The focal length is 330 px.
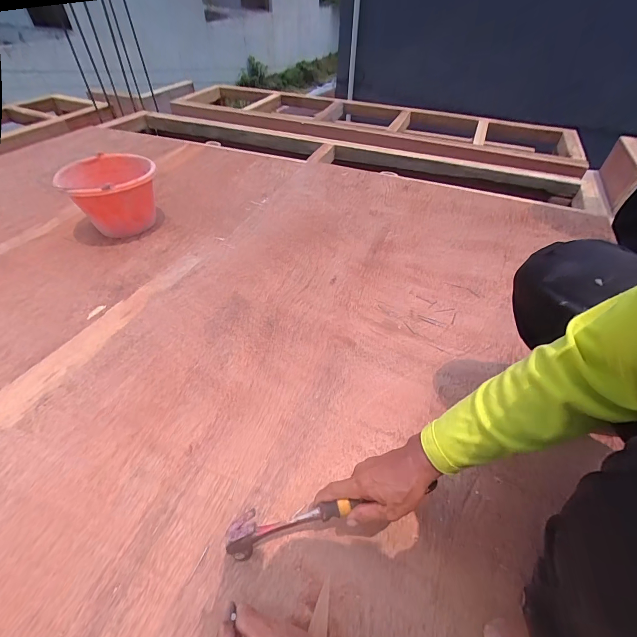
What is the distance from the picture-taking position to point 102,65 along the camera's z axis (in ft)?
5.337

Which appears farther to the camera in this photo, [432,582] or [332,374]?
[332,374]

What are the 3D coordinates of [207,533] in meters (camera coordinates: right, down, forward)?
(-0.154, 0.298, 0.457)

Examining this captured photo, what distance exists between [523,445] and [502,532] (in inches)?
8.59

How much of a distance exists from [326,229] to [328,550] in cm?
82.1

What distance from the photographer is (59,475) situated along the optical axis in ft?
1.658

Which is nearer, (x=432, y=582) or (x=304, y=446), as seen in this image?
(x=432, y=582)

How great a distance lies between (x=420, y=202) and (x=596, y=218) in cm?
62.7

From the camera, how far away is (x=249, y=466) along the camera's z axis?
521mm

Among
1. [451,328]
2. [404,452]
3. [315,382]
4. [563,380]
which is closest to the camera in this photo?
[563,380]

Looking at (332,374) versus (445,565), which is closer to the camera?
(445,565)

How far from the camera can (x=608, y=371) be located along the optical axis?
10.87 inches

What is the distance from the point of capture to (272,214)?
1.067 meters

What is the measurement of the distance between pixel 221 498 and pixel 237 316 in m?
0.376

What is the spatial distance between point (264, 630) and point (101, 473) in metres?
0.339

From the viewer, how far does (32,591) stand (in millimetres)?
412

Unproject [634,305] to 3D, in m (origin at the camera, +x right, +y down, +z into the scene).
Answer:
(0.248, -0.010, 0.259)

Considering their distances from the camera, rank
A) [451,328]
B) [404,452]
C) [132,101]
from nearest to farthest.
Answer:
[404,452] < [451,328] < [132,101]

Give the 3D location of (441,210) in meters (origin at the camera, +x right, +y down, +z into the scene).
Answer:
(0.427, -0.377, 1.146)

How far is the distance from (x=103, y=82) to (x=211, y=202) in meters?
1.210

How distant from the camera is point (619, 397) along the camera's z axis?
281 mm

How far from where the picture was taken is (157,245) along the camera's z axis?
93.1 cm

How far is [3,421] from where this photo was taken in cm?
56.0
